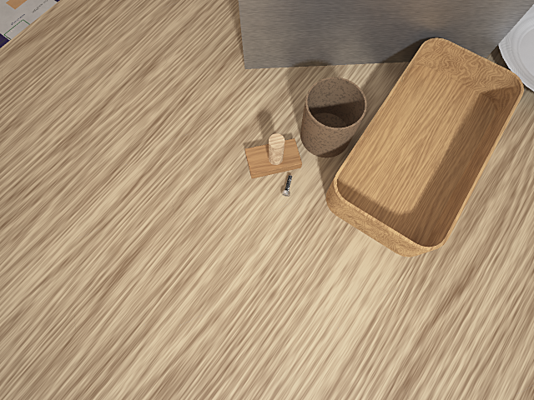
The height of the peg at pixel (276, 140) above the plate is 2.0 inches.
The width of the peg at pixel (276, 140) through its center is 0.8 inches.
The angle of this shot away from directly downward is 18°.
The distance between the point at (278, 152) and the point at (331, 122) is 4.7 inches.
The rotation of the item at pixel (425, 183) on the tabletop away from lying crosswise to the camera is 56°.
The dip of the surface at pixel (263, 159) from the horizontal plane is 0°.
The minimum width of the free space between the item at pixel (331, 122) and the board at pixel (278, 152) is 0.4 inches.
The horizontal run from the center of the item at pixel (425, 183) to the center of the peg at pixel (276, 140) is 8.0 inches.
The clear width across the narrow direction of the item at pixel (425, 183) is 5.6 inches.
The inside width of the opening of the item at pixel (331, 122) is 2.8 inches.
